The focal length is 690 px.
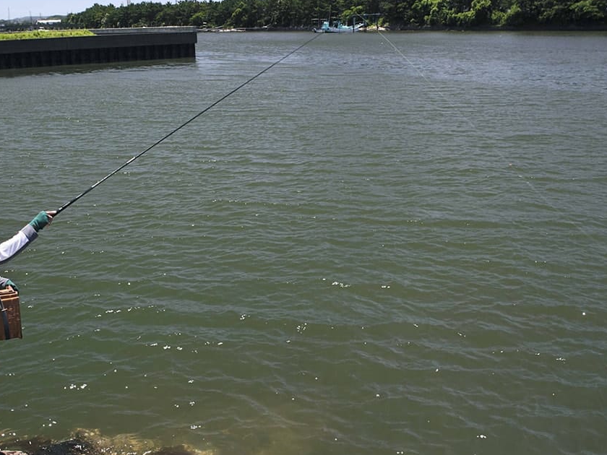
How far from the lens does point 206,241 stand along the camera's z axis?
11.5 metres

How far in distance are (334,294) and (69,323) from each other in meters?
3.51

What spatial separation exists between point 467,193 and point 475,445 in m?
8.53

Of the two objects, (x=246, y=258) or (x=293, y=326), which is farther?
(x=246, y=258)

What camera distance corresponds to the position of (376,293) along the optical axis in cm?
947

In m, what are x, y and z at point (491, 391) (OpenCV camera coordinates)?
(1.95, 1.71, 7.25)

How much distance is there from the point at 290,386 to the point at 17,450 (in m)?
2.75

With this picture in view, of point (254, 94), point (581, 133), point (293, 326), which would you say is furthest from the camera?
point (254, 94)

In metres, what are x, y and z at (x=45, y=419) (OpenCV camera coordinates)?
(-2.55, 1.90, 6.67)

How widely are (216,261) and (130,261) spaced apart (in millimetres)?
1334

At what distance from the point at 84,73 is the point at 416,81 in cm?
2394

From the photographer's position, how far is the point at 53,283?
31.9 feet

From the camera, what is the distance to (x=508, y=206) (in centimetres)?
1329

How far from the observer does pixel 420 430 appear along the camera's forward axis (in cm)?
663

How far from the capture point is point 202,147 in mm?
19236

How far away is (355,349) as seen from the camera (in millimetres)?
8065

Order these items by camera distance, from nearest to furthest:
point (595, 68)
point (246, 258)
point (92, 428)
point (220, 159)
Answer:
point (92, 428), point (246, 258), point (220, 159), point (595, 68)

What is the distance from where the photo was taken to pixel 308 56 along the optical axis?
59.7 meters

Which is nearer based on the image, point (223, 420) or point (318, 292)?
point (223, 420)

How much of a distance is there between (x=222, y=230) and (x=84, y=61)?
4653cm

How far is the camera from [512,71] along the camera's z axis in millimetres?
42236

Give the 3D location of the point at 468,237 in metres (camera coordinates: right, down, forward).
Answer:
(2.76, 0.16, 11.68)

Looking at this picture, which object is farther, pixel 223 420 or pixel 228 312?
pixel 228 312
